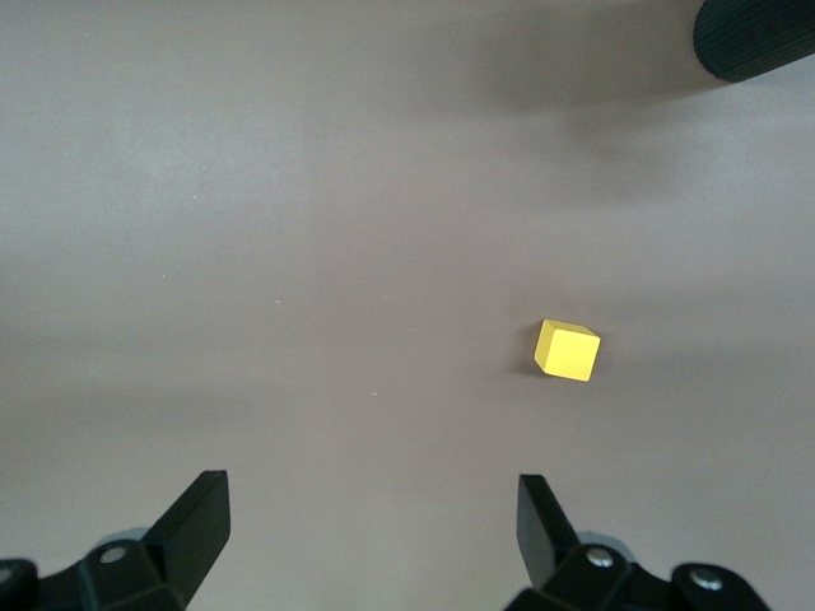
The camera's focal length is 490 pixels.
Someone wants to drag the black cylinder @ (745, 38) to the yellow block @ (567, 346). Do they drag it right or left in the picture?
left
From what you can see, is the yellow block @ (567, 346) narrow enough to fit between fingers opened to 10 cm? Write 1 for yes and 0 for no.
1
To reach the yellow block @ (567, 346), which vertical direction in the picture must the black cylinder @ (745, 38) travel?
down
